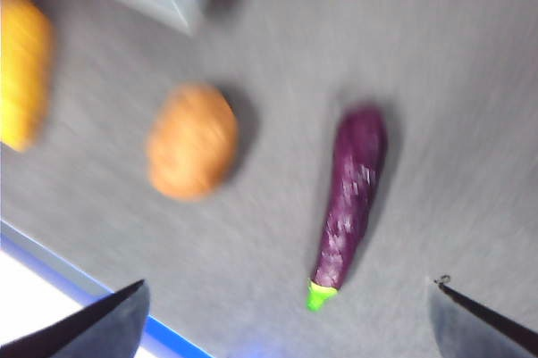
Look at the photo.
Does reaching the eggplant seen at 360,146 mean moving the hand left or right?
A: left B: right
B: right
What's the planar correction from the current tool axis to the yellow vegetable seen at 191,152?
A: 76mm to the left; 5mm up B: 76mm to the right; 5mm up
A: 76mm to the left; 5mm up
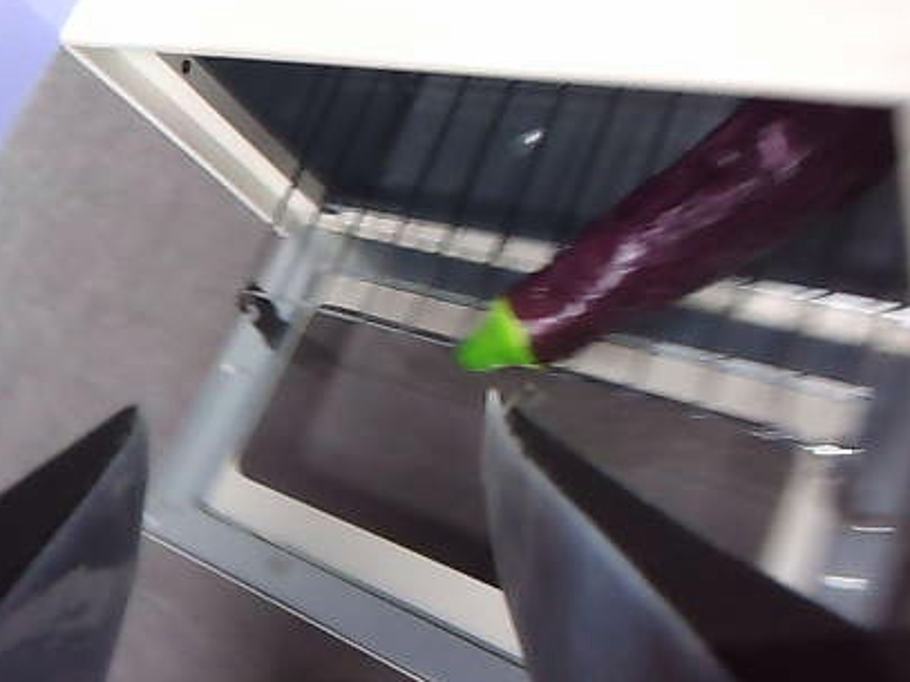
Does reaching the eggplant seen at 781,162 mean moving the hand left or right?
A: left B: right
B: right
